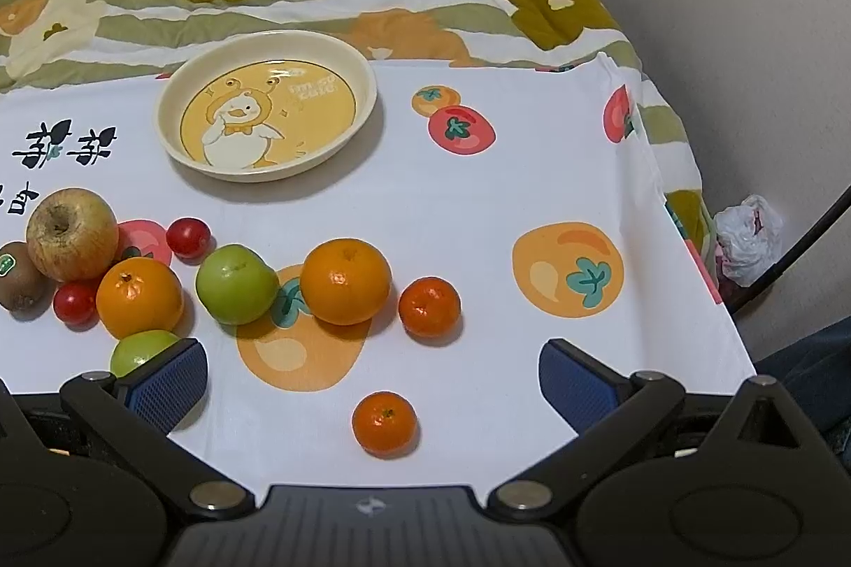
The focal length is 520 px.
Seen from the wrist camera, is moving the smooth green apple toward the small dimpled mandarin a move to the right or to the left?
Right

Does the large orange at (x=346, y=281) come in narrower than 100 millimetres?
Yes

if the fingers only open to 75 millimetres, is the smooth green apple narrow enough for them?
Yes

